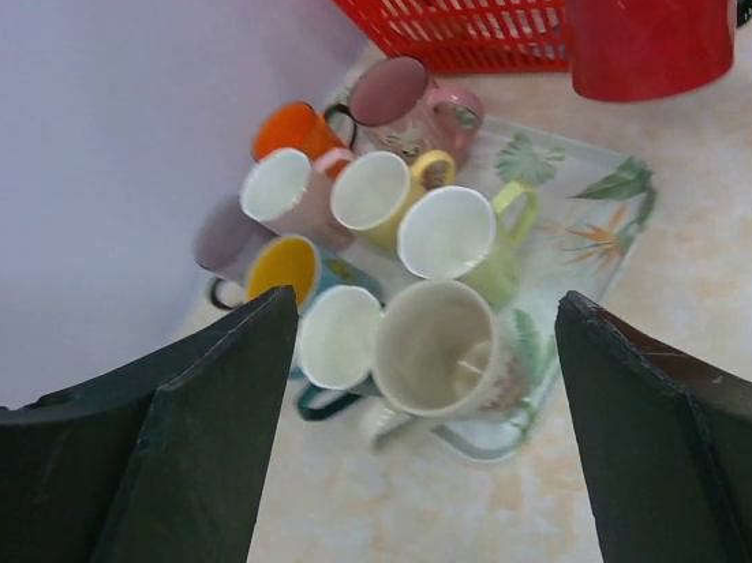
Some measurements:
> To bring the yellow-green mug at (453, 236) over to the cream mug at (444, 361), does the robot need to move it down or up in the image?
Down
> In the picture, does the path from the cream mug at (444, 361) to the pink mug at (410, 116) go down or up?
Up
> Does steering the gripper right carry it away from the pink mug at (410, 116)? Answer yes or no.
Yes
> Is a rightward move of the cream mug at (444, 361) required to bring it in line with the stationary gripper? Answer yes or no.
No
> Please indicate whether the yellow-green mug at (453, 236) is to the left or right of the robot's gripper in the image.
Right
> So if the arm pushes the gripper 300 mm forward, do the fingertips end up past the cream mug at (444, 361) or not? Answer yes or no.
Yes
